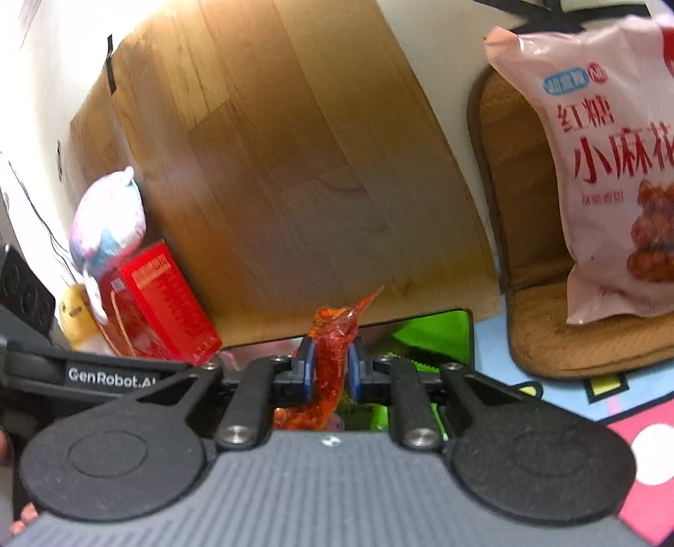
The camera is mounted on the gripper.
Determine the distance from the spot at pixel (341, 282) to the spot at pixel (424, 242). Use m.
0.110
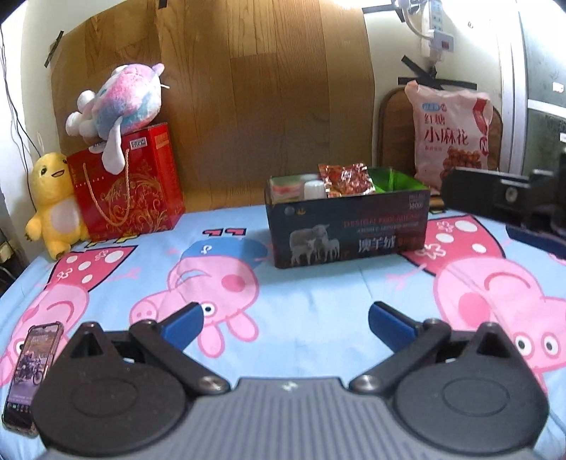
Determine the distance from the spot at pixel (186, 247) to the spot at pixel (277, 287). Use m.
0.180
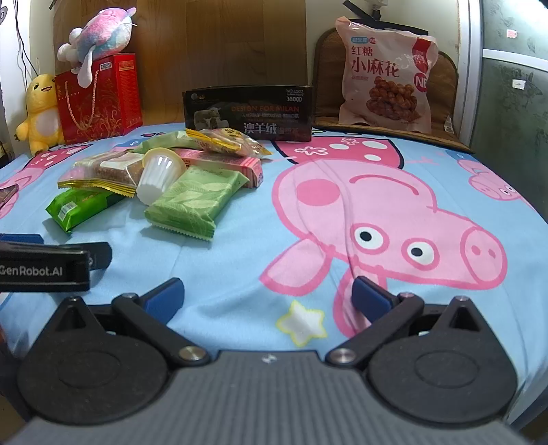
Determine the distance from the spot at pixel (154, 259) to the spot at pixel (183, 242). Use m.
0.025
